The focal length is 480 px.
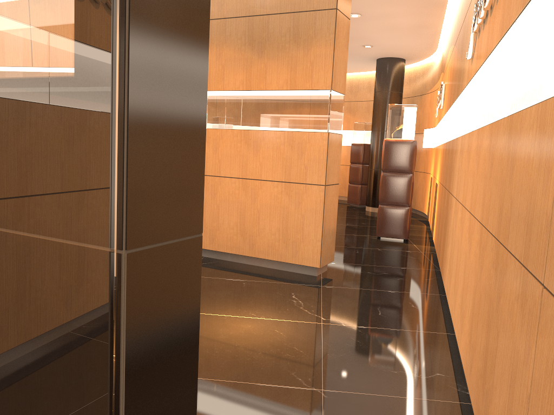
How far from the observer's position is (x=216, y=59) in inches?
202

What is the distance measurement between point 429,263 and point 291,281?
2.03 metres

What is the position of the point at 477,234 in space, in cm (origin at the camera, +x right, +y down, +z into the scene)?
(107, 15, 257)

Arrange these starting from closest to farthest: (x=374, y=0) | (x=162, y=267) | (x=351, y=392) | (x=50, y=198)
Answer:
(x=50, y=198) → (x=162, y=267) → (x=351, y=392) → (x=374, y=0)

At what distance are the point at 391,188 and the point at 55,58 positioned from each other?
20.8 ft

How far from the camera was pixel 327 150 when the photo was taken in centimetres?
466

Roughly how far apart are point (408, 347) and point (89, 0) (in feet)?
9.17

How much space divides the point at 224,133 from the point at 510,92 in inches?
139

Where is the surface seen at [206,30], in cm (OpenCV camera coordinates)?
(-25, -62, 168)

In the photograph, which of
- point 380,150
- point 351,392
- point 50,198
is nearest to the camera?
point 50,198

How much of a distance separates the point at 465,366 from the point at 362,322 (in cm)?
107

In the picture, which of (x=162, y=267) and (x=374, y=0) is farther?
(x=374, y=0)

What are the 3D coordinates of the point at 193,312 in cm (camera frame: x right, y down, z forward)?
(-31, 39, 178)

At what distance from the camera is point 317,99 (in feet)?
15.3

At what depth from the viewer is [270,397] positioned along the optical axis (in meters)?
2.45

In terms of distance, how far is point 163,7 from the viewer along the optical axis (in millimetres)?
1472

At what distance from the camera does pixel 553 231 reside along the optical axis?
1.24 m

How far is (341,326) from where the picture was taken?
3512mm

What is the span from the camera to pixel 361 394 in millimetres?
2534

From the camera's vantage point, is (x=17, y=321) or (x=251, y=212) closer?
(x=17, y=321)

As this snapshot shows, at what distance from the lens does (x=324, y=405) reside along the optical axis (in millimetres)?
2406

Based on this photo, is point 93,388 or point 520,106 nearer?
point 93,388

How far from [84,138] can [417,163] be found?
10003mm
